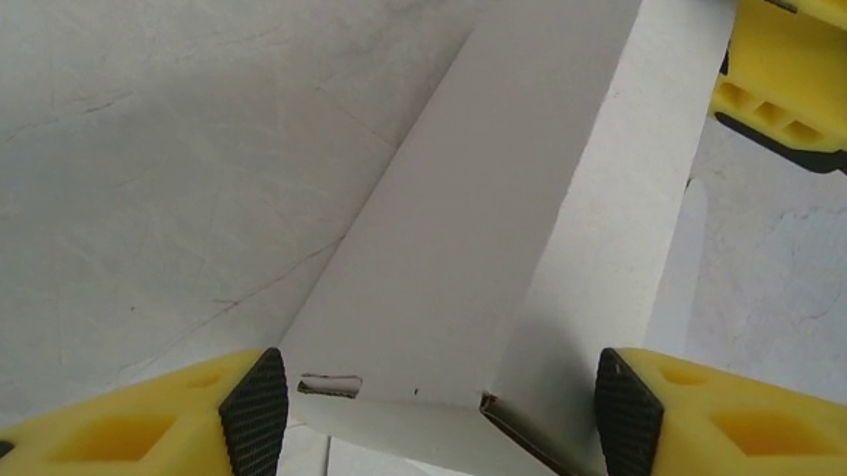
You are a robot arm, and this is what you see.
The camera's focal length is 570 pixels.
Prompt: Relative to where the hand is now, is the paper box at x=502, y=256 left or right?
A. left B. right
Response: B

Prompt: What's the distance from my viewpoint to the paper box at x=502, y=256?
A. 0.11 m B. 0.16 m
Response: A

